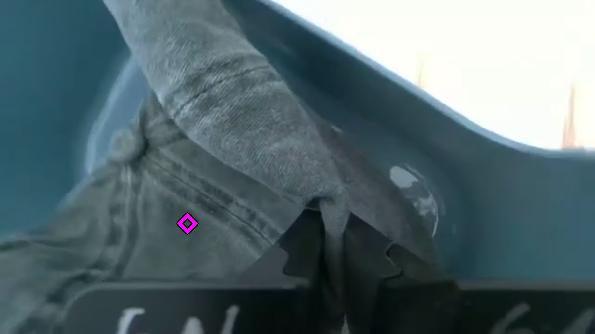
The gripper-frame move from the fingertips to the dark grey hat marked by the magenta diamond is 2.6 inches to the left, 0.8 inches down and 1.3 inches forward.
